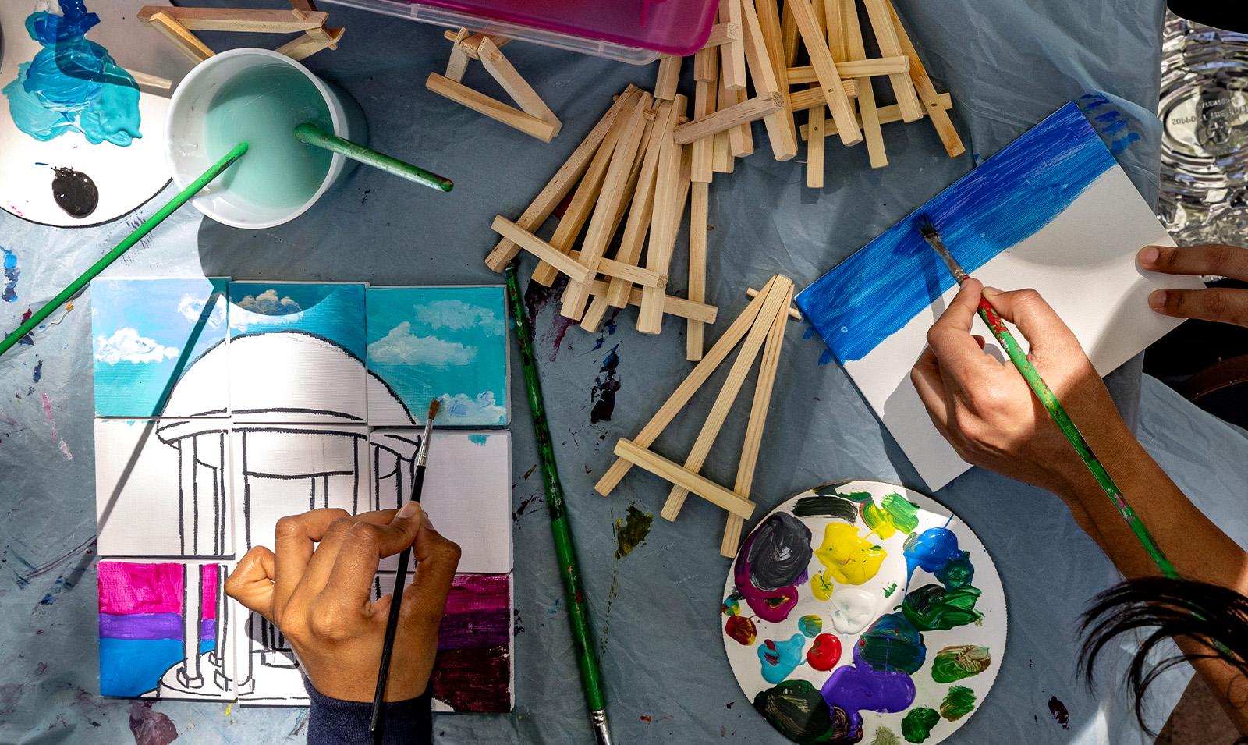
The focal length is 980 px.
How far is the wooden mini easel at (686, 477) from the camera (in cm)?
55.1
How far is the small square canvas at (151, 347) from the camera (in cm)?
57.4
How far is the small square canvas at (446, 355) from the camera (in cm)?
56.3
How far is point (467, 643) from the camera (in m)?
0.571
